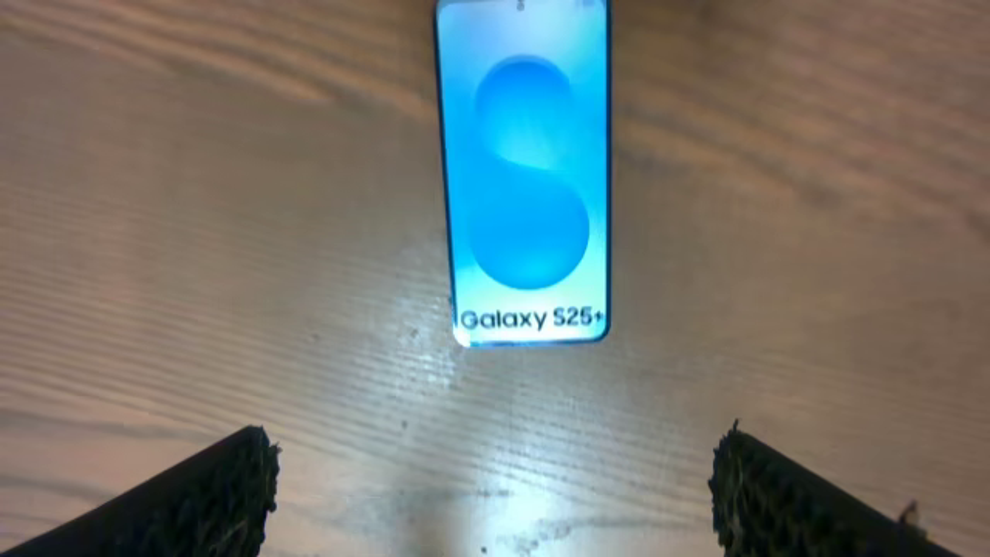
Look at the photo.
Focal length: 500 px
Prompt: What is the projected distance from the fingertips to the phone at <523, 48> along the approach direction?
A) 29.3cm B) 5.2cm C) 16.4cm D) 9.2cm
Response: C)

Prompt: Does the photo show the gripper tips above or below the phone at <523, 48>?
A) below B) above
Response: A)

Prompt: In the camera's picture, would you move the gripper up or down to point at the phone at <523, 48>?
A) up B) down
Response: A)

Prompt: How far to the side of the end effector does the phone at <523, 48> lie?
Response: 1.1cm to the right.

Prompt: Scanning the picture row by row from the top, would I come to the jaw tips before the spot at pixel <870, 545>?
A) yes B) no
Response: A)

